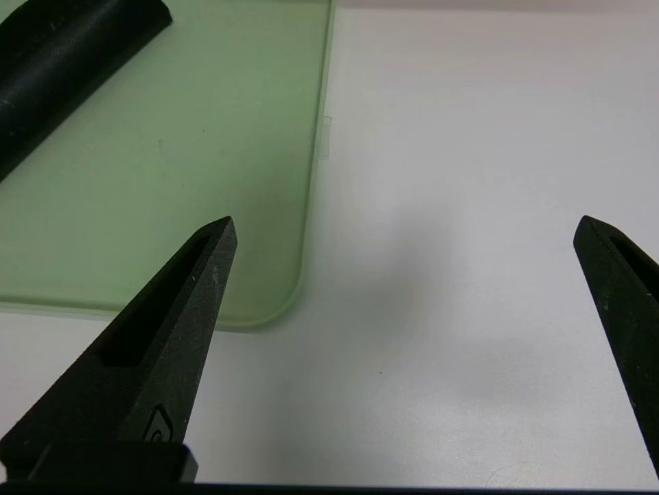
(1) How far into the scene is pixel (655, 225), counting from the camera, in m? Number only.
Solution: 0.250
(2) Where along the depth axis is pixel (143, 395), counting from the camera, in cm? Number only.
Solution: 6.8
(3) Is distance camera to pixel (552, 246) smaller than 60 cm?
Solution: Yes
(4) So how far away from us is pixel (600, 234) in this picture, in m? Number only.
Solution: 0.099
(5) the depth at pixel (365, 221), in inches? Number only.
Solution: 10.8
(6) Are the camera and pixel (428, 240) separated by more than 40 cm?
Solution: No
